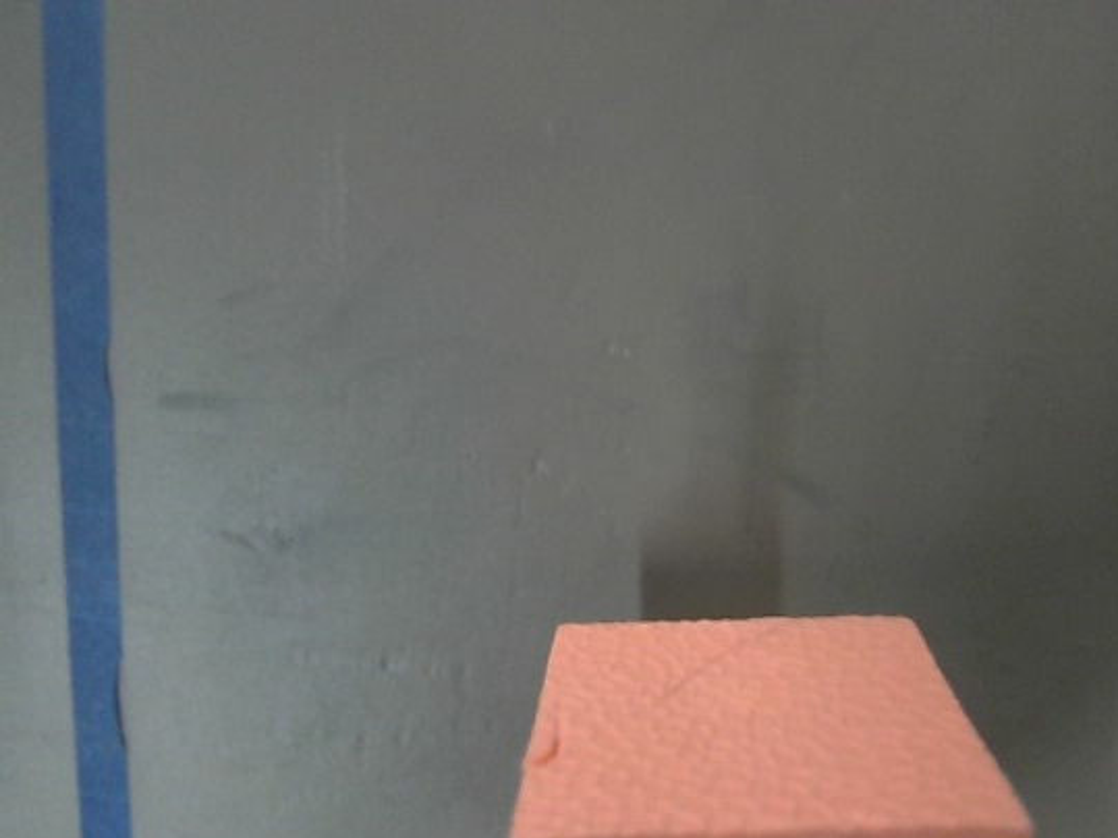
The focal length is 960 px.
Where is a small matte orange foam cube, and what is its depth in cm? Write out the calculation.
Position in the image: (768, 807)
Edge pixels: (517, 805), (1021, 805)
Apparent span = 1021 − 517 = 504 px
Real span ≈ 5.9 cm
Depth = focal length × real span ÷ apparent span = 960 × 5.9 ÷ 504 = 11.2 cm
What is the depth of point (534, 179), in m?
0.165
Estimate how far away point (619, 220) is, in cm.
16.7
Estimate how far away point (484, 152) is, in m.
0.164
